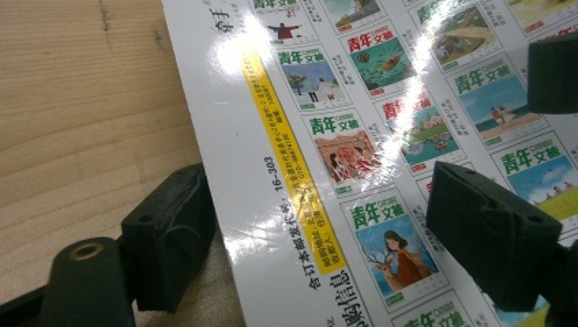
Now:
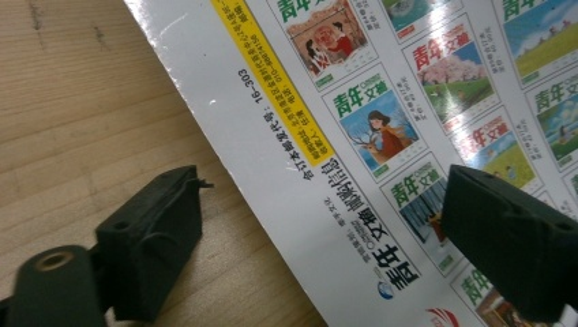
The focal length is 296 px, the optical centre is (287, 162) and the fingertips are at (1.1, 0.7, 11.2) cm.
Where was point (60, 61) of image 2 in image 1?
[123, 60]
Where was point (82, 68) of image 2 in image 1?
[141, 67]
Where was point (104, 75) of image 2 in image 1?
[159, 74]
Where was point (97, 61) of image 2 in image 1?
[154, 62]
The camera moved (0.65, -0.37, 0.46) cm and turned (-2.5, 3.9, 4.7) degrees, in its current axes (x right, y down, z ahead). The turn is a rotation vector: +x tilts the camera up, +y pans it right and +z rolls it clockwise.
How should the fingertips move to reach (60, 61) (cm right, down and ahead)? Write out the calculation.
Same point in image 1: (123, 60)
Lens distortion: small
Corrected for the turn = (123, 60) rotated by (2.5, -3.9, -4.7) degrees = (84, 56)
Disparity in x = 84 - 60 = 24 px
Pixels from centre = 84 - 287 = -203 px
Depth = (focal length * move right - pixels from centre * move ahead) / disparity = (296 * 0.65 - (-203) * 0.46) / 24 = (192.4 - (-93.38)) / 24 = 285.78 / 24 = 11.9 cm
Right of the camera = (x - centre x) * depth / focal length = (60 - 287) * 11.9 / 296 = -9.1 cm
Down from the camera = (y - centre y) * depth / focal length = (61 - 162) * 11.9 / 296 = -4.1 cm
Offset = (right, down, depth) - fingertips = (-9.1, -4.1, 11.9) - (1.1, 0.7, 11.2) = (-10.2, -4.8, 0.7) cm
Between the fingers? no
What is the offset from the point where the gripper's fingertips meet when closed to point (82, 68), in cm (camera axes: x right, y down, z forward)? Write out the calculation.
Same point in image 1: (141, 67)
Lens distortion: small
Corrected for the turn = (141, 67) rotated by (2.5, -3.9, -4.7) degrees = (104, 62)
Disparity in x = 104 - 82 = 22 px
Pixels from centre = 104 - 287 = -183 px
Depth = (focal length * move right - pixels from centre * move ahead) / disparity = (296 * 0.65 - (-183) * 0.46) / 22 = (192.4 - (-84.18)) / 22 = 276.58 / 22 = 12.6 cm
Right of the camera = (x - centre x) * depth / focal length = (82 - 287) * 12.6 / 296 = -8.7 cm
Down from the camera = (y - centre y) * depth / focal length = (68 - 162) * 12.6 / 296 = -4.0 cm
Offset = (right, down, depth) - fingertips = (-8.7, -4.0, 12.6) - (1.1, 0.7, 11.2) = (-9.8, -4.7, 1.4) cm
Between the fingers? no
